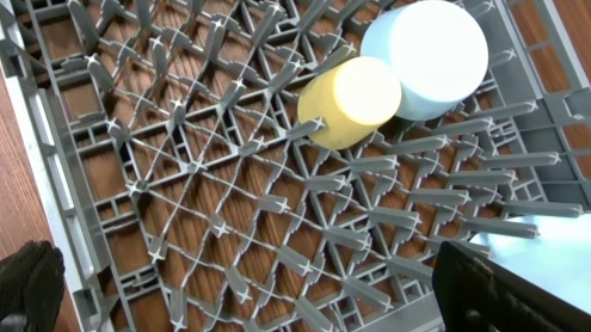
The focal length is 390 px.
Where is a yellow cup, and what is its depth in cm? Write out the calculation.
Pixel: (351, 99)
Opposite edges: (328, 70), (370, 134)
Size in the image = sqrt((370 - 328)**2 + (134 - 70)**2) = 77 px
Real size ~ 6.3 cm
Depth = focal length * real size / size in the image = 390 * 6.3 / 77 = 31.9 cm
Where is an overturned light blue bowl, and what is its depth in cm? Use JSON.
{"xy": [433, 55], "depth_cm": 34.7}
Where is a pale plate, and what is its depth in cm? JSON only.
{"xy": [577, 250], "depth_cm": 35.8}
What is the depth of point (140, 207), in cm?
37.3
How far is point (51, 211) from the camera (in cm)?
27.6
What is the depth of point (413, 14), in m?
0.352
